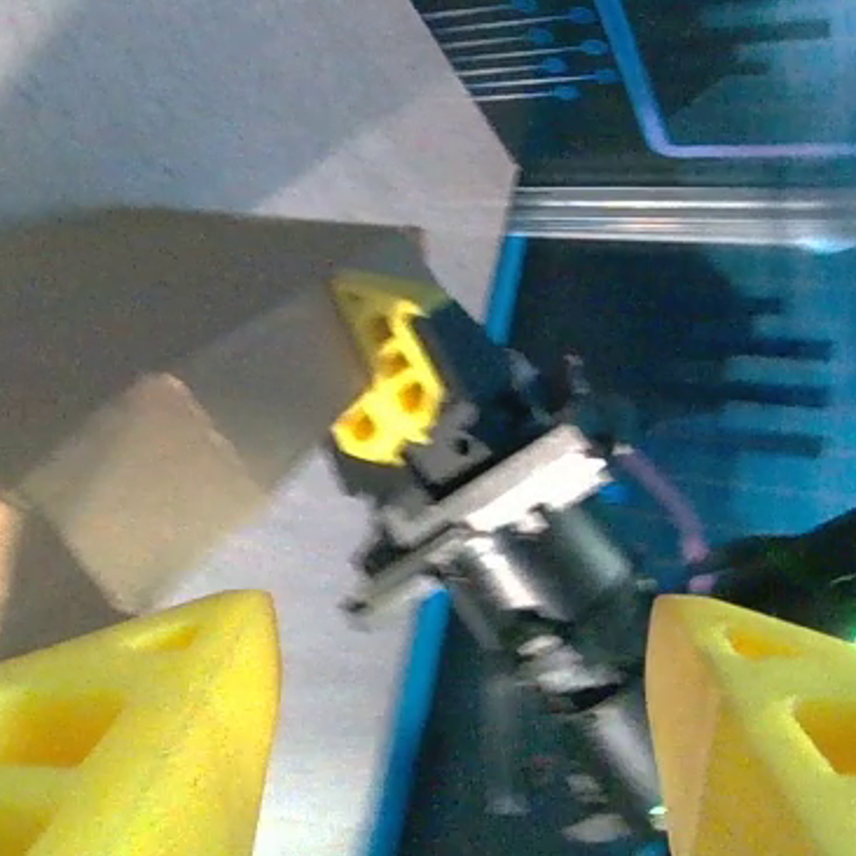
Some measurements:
- gripper has to go right for the box at [99, 403]? Write 1 for yes and 0 for no.
- 0
- What advance is still needed to bring the fingertips level with the box at [99, 403]? No need to be exact.
- 92 mm.
